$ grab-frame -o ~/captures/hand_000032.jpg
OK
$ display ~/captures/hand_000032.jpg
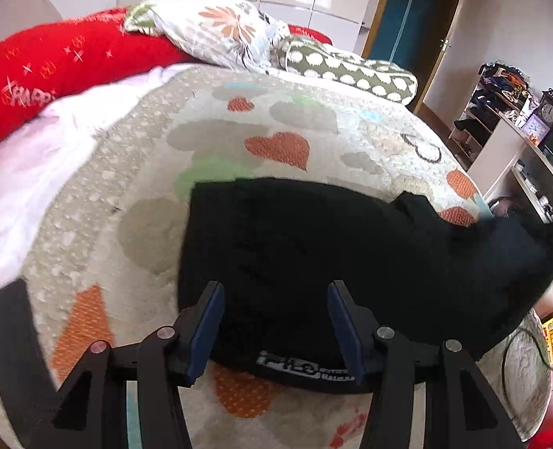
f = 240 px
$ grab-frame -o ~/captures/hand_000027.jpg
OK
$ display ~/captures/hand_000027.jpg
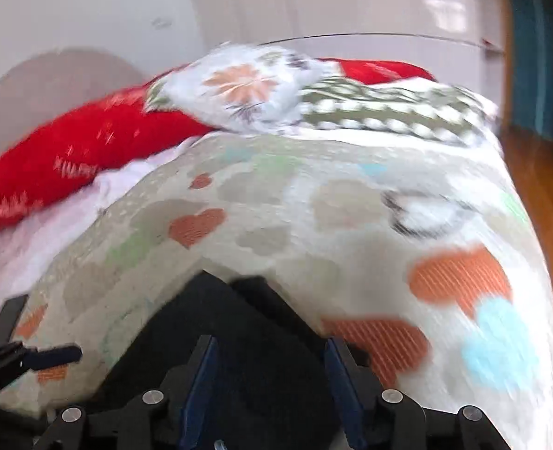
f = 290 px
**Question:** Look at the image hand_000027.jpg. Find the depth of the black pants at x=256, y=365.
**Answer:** About 7.6 inches from the camera.

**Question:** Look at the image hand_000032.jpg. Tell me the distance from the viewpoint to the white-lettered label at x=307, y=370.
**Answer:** 5.2 inches, roughly.

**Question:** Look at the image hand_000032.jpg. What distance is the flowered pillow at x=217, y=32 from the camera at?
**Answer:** Somewhere near 16.9 inches.

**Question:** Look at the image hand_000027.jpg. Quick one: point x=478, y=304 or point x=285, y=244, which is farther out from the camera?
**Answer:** I'd go with point x=285, y=244.

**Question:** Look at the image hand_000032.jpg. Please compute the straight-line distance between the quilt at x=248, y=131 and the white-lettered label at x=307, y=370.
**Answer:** Straight line: 12.3 inches.

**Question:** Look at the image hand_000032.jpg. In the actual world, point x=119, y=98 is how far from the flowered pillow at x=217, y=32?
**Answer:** About 10.9 inches.

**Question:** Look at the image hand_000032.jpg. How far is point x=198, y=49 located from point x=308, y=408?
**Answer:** ~26.2 inches

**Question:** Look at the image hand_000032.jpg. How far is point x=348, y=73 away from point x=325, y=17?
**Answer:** The distance is about 61.0 inches.

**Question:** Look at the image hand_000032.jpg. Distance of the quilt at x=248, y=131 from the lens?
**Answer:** 13.2 inches.

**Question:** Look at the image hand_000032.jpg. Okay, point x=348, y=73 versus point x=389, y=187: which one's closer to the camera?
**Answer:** Point x=389, y=187.

